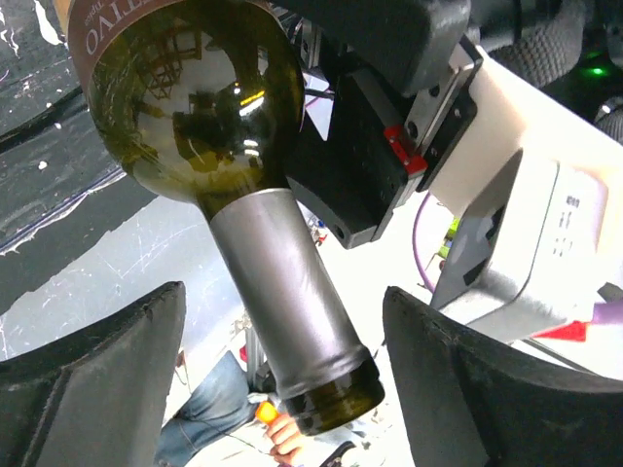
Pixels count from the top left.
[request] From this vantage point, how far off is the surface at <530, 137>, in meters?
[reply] I'd say 0.116 meters.
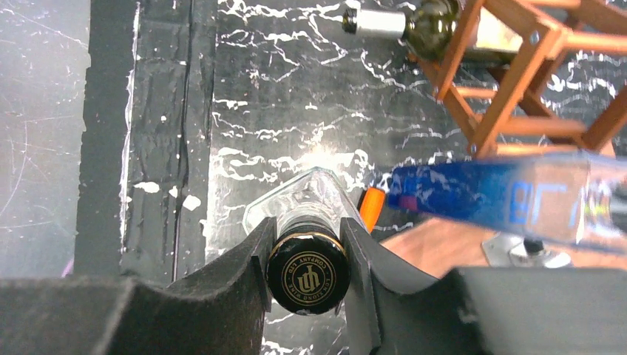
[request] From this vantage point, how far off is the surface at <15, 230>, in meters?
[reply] I'd say 0.388 meters.
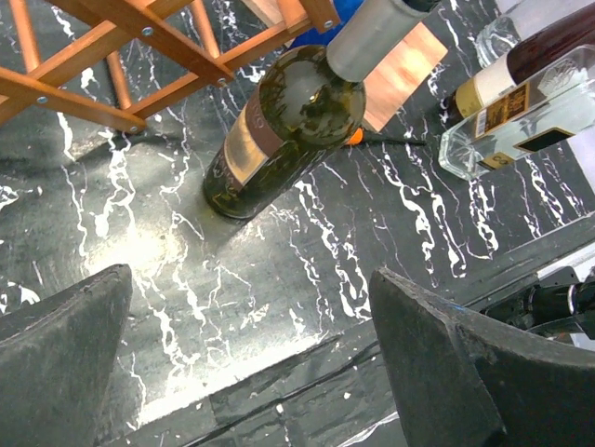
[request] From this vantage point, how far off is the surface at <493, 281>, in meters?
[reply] I'd say 0.568 meters.
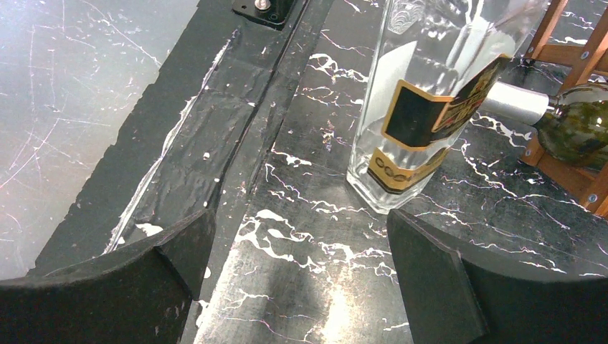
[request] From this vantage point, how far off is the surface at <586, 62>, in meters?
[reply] I'd say 0.295 meters.
